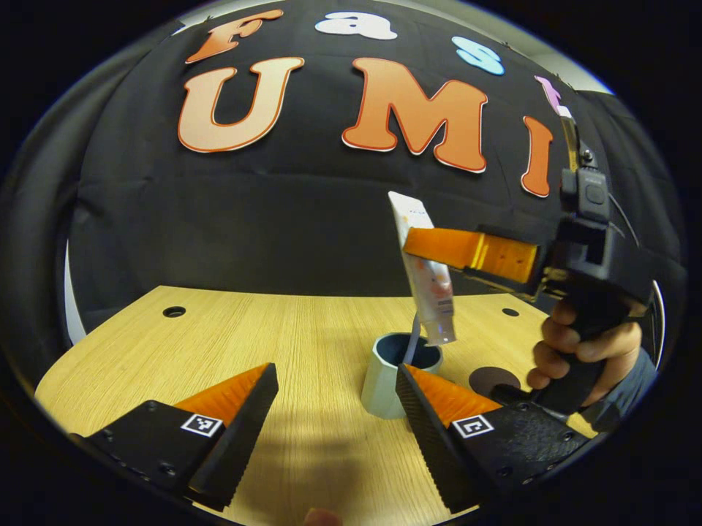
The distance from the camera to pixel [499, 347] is 38.6 centimetres.
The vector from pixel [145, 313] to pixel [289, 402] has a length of 40.6 centimetres.
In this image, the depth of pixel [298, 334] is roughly 40.3 centimetres.
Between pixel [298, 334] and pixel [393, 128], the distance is 53.7 centimetres.
